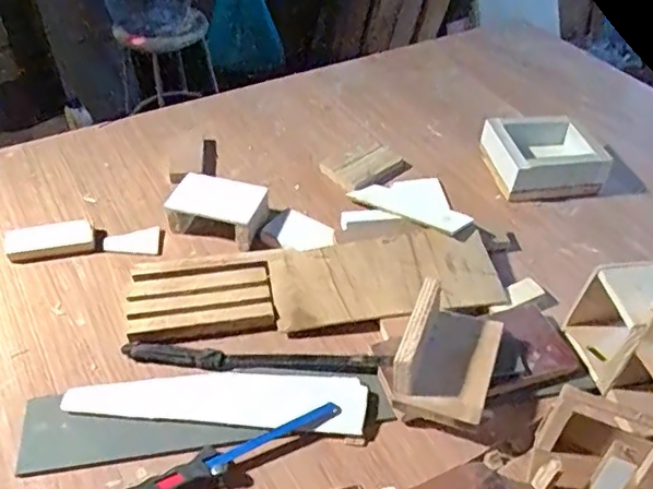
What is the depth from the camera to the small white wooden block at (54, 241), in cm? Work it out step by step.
Edge pixels: (3, 247), (94, 233)
True size parallel to the image plane ≈ 12.0 cm
Size in the image = √((94 - 3)² + (247 - 233)²) = 92 px
Focal length ≈ 610 px
Depth = focal length · true size / size in the image = 610 · 12.0 / 92 = 79.6 cm
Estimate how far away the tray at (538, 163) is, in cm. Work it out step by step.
Edge pixels: (483, 161), (612, 157)
True size parallel to the image plane ≈ 19.8 cm
Size in the image = √((612 - 483)² + (161 - 157)²) = 129 px
Depth = focal length · true size / size in the image = 610 · 19.8 / 129 = 93.6 cm
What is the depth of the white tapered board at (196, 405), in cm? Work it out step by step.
Edge pixels: (64, 393), (368, 407)
True size parallel to the image plane ≈ 31.5 cm
Size in the image = √((368 - 64)² + (407 - 393)²) = 304 px
Depth = focal length · true size / size in the image = 610 · 31.5 / 304 = 63.2 cm
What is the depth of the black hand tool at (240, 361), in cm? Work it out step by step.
Edge pixels: (120, 351), (381, 365)
True size parallel to the image plane ≈ 28.6 cm
Size in the image = √((381 - 120)² + (365 - 351)²) = 261 px
Depth = focal length · true size / size in the image = 610 · 28.6 / 261 = 66.8 cm
